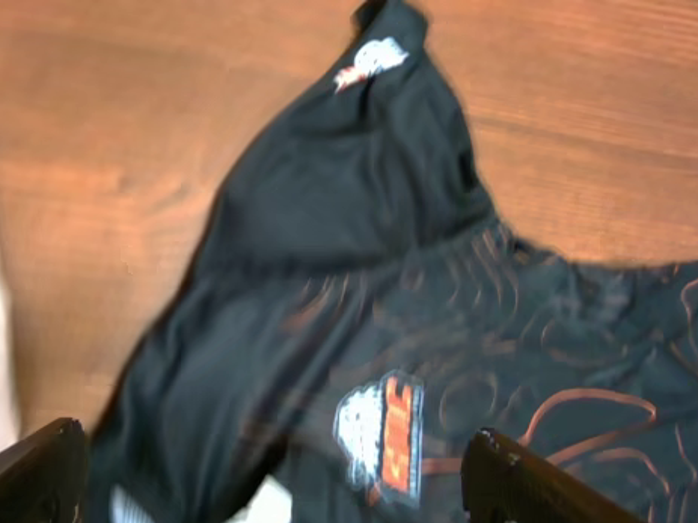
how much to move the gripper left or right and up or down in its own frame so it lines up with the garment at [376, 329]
It's 0.062 m to the right and 0.098 m down.

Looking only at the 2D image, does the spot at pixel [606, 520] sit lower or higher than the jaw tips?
In the 2D image, the spot at pixel [606, 520] appears lower than the jaw tips.

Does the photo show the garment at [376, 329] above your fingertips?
Yes.

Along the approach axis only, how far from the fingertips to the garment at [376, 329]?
The garment at [376, 329] is 0.195 m ahead.

